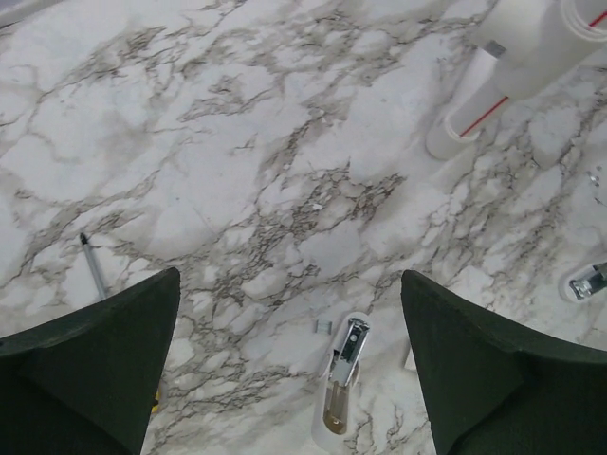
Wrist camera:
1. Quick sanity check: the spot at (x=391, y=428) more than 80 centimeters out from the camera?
No
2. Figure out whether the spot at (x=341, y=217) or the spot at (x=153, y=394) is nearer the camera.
The spot at (x=153, y=394)
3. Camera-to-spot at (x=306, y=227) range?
34 centimeters
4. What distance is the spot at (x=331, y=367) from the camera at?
30 centimeters
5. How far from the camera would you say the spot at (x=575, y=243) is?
36 centimeters
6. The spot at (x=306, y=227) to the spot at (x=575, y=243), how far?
27 centimeters
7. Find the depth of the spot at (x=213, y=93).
36 centimeters
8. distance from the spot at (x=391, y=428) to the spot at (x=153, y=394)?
25 centimeters
